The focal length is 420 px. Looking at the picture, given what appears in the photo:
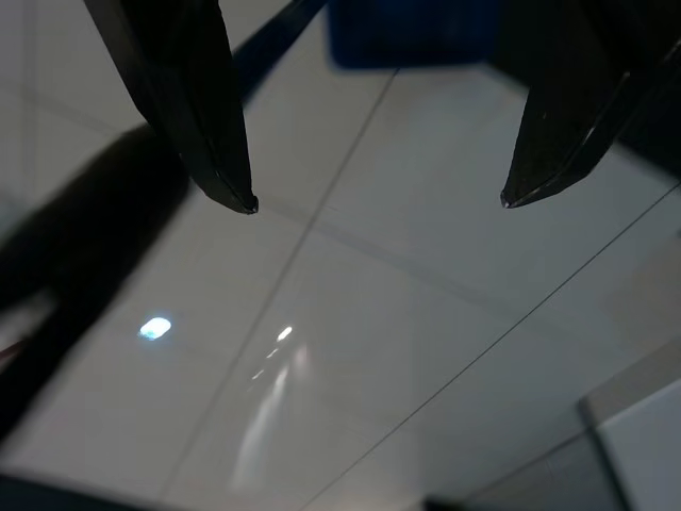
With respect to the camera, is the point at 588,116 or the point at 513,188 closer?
the point at 588,116

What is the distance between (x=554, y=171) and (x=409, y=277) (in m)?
0.79

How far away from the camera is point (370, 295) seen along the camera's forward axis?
0.90 meters

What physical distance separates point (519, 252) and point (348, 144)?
39.8cm

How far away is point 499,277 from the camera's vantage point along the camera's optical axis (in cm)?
85.7

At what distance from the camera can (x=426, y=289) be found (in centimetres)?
88.6

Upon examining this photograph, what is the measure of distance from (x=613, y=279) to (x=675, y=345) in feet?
0.81

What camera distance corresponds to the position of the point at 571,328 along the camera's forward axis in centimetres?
91.7

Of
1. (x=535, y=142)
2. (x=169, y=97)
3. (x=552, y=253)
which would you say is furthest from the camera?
(x=552, y=253)

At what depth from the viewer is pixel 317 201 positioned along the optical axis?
2.586 ft

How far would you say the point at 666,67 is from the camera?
0.06 meters

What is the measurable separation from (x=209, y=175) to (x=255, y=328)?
35.55 inches

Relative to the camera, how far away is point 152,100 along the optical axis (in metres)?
0.07

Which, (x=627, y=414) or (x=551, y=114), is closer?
(x=551, y=114)

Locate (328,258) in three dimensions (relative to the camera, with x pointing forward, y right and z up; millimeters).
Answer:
(853, -26, 2)

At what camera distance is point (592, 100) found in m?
0.07

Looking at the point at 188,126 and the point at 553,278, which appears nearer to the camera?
the point at 188,126

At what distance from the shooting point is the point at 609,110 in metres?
0.07

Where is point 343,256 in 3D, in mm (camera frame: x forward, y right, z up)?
(850, 4, 6)

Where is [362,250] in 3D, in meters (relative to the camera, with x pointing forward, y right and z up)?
(0.844, 0.042, 0.017)

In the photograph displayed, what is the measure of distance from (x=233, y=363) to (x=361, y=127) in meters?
0.65

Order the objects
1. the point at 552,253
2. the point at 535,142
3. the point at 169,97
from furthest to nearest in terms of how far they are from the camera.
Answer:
the point at 552,253, the point at 535,142, the point at 169,97

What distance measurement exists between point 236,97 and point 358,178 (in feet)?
2.25
